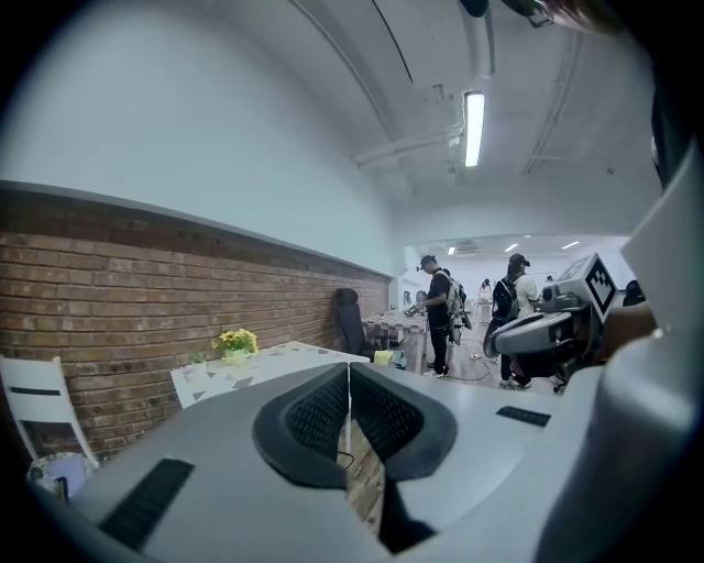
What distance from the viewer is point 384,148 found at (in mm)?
1637

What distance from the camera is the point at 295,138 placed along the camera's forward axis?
0.978 metres

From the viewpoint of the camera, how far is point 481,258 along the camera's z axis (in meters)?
4.050

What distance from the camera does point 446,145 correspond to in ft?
4.716

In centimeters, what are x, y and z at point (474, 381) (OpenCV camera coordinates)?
(161.8, 126.8, 162.1)

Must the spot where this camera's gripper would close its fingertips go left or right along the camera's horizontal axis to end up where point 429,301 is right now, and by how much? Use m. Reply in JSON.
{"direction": "right", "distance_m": 1.068}

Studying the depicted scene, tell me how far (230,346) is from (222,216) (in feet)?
2.004

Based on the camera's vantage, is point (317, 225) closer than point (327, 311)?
Yes

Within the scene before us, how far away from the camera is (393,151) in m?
1.662

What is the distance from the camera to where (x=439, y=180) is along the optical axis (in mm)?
2777

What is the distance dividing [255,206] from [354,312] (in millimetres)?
1331

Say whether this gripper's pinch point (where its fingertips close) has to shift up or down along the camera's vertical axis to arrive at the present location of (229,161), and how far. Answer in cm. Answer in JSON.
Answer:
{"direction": "up", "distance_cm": 65.5}

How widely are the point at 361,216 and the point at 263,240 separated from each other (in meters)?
1.372

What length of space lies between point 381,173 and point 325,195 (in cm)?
179.7

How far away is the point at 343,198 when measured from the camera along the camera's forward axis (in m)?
1.591

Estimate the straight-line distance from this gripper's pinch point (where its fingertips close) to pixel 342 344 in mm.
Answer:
1740

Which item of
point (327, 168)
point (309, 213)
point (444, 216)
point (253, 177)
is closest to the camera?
point (253, 177)

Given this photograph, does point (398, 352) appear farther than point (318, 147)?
Yes

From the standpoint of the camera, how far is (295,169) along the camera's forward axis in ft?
3.321

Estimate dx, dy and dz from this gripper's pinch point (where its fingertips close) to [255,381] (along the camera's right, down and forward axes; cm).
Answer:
(-37.8, 34.7, 45.0)

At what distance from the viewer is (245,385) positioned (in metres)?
0.514

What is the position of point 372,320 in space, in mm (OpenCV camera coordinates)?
(309, 488, 2039)

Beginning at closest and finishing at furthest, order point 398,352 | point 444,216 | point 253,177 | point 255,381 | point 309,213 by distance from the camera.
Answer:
point 255,381, point 253,177, point 309,213, point 398,352, point 444,216

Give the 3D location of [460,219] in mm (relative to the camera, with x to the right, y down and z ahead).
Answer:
(2137, -1191, 2685)

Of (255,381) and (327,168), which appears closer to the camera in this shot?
(255,381)

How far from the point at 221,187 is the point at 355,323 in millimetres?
1524

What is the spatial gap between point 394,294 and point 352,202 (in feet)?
7.025
